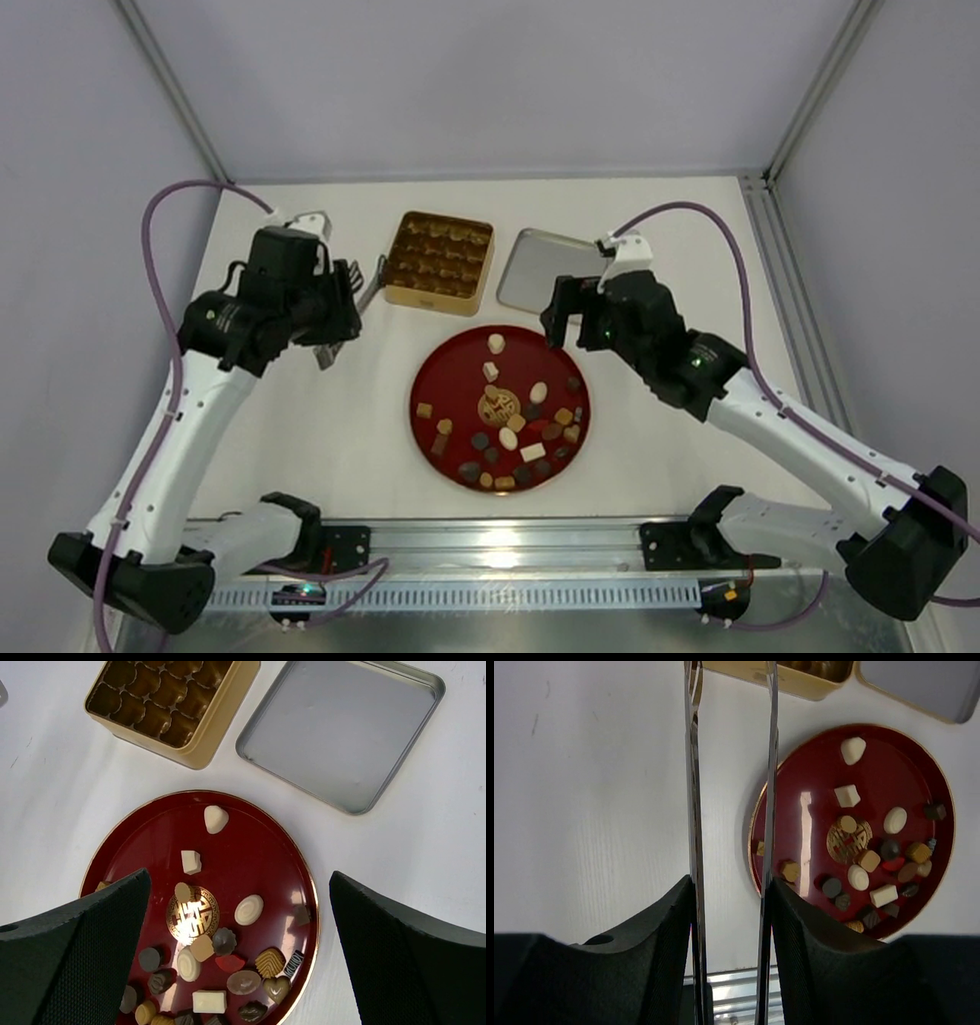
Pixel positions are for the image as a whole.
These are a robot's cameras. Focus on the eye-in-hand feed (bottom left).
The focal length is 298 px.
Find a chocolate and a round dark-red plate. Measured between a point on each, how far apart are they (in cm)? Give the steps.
Chocolate: at (249, 910), depth ≈ 33.3 cm
Round dark-red plate: at (251, 843), depth ≈ 35.7 cm
Offset in the image plane ≈ 7.5 cm
Depth offset = 35.7 − 33.3 = 2.4 cm
Total distance = √(offset in the image plane² + depth offset²) = √(7.5² + 2.4²) = 7.9 cm
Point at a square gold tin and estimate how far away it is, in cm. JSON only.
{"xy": [171, 707], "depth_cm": 35.7}
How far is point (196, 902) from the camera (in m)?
0.36
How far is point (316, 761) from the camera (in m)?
0.36
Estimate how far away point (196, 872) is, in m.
0.36
